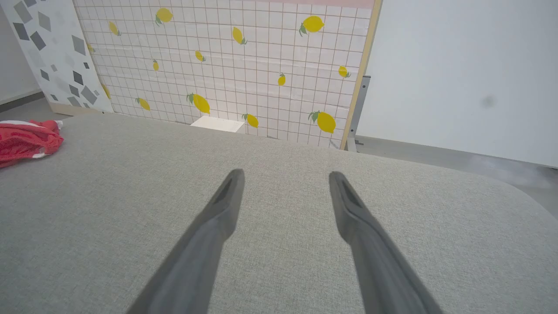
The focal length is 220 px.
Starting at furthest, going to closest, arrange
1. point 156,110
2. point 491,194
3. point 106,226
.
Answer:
point 156,110, point 491,194, point 106,226

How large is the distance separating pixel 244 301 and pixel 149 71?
3.699ft

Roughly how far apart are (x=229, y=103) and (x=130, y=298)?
88.4 centimetres

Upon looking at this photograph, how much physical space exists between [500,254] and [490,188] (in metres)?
0.17

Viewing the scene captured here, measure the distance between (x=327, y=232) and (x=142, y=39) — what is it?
3.644 feet

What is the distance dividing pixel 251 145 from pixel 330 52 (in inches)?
21.56

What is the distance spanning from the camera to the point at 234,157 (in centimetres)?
38.8

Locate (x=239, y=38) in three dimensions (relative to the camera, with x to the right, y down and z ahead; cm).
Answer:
(-15.5, -45.7, 82.9)

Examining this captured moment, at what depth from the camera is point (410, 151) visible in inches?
42.68

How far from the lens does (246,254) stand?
236 mm

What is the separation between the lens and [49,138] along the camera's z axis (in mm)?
380

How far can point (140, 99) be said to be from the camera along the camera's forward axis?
110.8cm

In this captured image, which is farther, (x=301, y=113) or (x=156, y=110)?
(x=156, y=110)

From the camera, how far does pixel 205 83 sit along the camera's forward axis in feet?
3.17

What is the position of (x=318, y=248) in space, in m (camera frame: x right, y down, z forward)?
(0.045, 0.106, 0.245)

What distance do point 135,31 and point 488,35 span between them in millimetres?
1413

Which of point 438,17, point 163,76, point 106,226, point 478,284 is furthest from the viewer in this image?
point 163,76

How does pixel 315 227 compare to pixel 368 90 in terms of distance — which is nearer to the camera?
pixel 315 227

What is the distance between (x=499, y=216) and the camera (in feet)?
1.01

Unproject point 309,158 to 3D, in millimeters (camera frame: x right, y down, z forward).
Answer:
(57, 4, 406)

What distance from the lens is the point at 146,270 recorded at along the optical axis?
21.8 centimetres

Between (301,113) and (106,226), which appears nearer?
(106,226)

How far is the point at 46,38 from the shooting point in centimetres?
103.2
